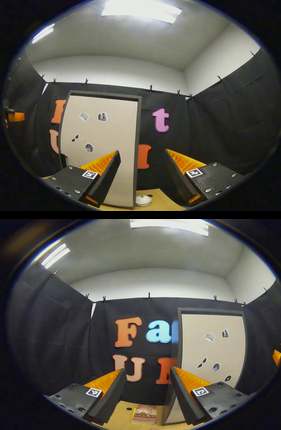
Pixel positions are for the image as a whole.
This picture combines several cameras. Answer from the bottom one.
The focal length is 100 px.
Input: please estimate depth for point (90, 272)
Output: The depth is 173.2 cm.
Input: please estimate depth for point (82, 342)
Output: The depth is 79.3 cm.
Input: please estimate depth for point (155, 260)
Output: The depth is 139.2 cm.
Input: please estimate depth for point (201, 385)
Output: The depth is 7.0 cm.
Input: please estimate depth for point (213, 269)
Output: The depth is 115.9 cm.
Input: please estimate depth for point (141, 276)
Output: The depth is 152.1 cm.
